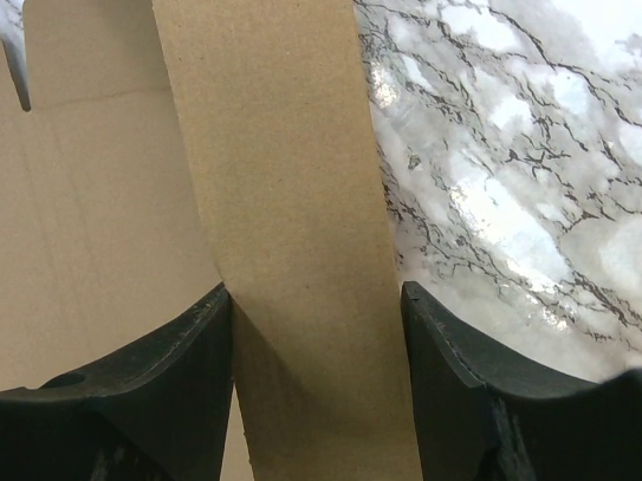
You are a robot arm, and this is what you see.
Q: Estimate depth: the paper box seen at (279, 181). (in millimeters) A rough figure will do. Return JSON.
A: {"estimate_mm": 124}
Q: Say the depth of the surface at (58, 189). (in millimeters) A rough figure will do. Return JSON.
A: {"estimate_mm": 227}
Q: How far off is the surface at (393, 12) from the paper box seen at (279, 181), in millimeters? A rough figure will do. Return JSON.
A: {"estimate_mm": 119}
Q: i need the depth for the surface at (433, 50)
(in millimeters) A rough figure will do. Return JSON.
A: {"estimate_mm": 197}
